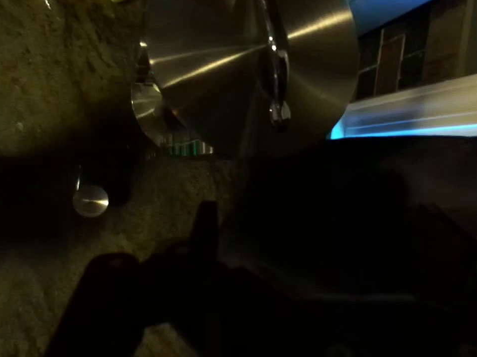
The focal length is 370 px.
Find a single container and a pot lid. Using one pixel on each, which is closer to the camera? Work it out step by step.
Single container: pixel (91, 200), depth: about 49.0 cm
Pot lid: pixel (222, 81), depth: about 29.0 cm
Depths: 29.0 < 49.0
Closer: pot lid
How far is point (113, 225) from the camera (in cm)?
59.2
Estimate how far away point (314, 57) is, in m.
0.316
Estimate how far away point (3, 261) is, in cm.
54.2
